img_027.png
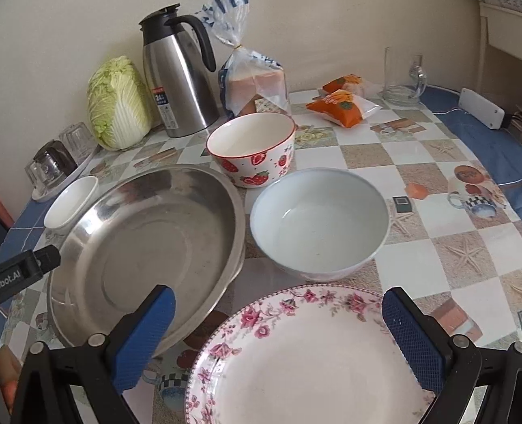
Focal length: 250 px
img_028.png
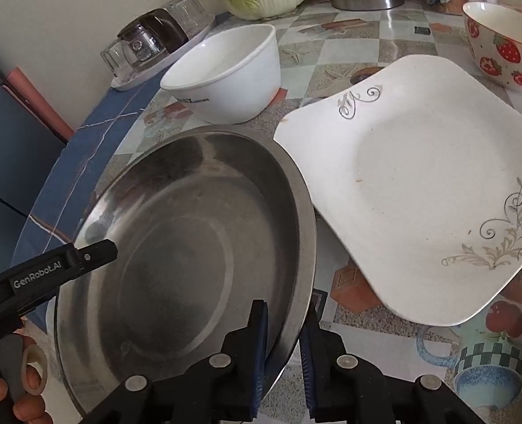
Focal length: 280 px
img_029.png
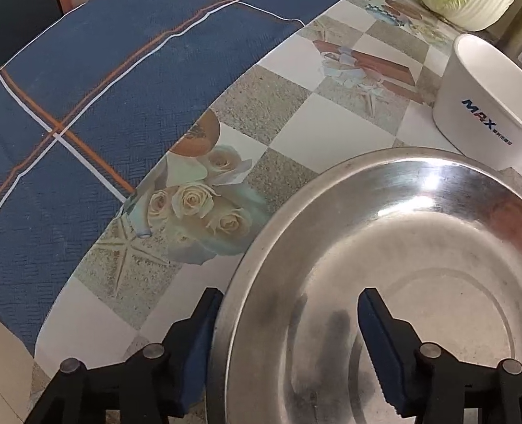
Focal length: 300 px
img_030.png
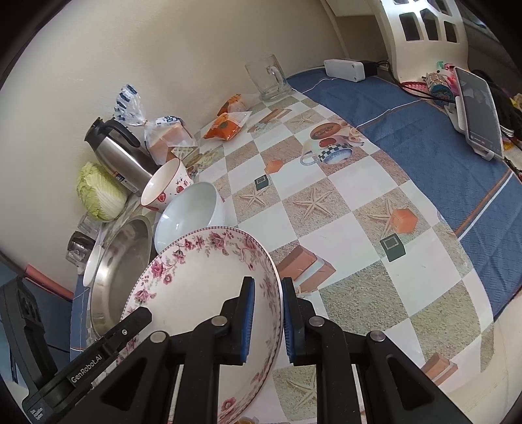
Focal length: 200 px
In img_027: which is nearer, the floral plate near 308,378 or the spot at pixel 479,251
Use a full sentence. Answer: Between the floral plate near 308,378 and the spot at pixel 479,251, the one that comes first in depth is the floral plate near 308,378.
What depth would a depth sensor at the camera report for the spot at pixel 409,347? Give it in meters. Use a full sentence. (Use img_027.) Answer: Seen from the camera, the spot at pixel 409,347 lies at a depth of 0.071 m.
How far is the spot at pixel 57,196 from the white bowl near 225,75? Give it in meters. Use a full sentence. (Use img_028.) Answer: The white bowl near 225,75 lies at a distance from the spot at pixel 57,196 of about 0.377 m.
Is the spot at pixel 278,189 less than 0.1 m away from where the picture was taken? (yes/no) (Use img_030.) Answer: No
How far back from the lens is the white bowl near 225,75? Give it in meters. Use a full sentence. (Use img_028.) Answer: The distance from the camera to the white bowl near 225,75 is 0.194 m.
